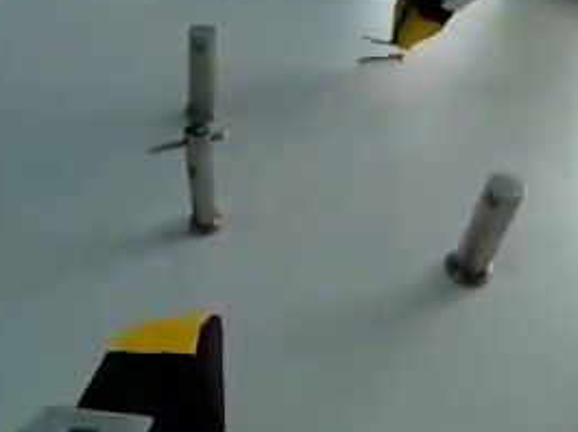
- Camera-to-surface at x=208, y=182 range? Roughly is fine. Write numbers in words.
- Two hundred thirty-three millimetres.
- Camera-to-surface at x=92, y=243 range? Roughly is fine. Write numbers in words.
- Two hundred forty-three millimetres.
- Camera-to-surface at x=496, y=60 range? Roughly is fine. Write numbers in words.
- Four hundred thirty-nine millimetres.
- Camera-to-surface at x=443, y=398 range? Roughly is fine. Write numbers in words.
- One hundred ninety-two millimetres.
